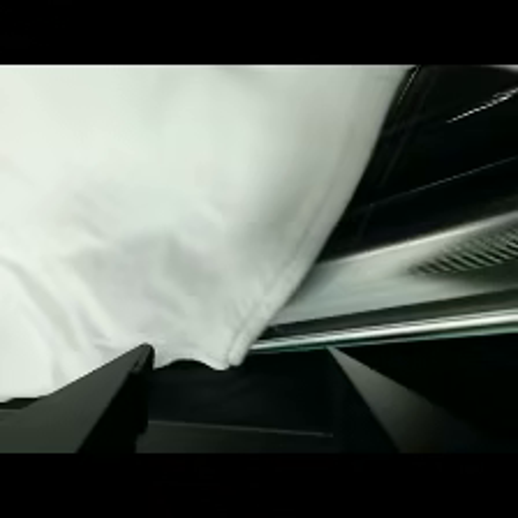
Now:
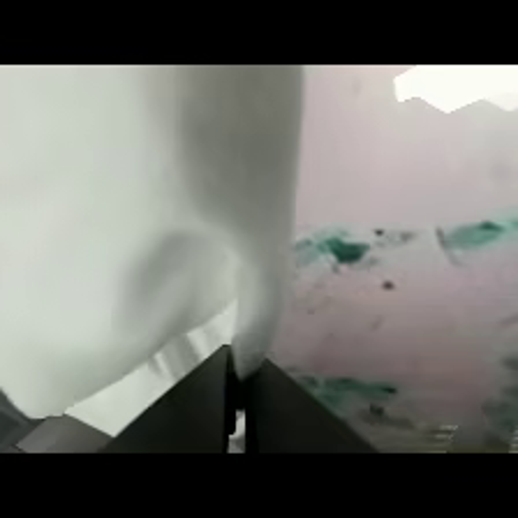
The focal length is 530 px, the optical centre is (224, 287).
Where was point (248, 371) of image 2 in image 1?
on the gripper
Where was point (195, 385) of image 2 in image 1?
on the gripper
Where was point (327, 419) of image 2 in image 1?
on the gripper
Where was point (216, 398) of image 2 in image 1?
on the gripper
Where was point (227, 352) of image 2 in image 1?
on the gripper
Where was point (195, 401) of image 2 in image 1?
on the gripper
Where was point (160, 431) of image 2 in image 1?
on the gripper
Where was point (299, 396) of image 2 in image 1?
on the gripper
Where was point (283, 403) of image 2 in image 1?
on the gripper
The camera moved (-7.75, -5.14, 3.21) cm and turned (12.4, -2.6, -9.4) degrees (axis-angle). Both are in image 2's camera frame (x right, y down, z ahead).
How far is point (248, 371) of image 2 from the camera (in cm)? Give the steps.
Match in image 1: it moves with the camera, so can't triangulate
Depth ≈ 14.4 cm
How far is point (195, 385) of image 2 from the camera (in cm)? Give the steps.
Match in image 1: it moves with the camera, so can't triangulate
Depth ≈ 13.1 cm
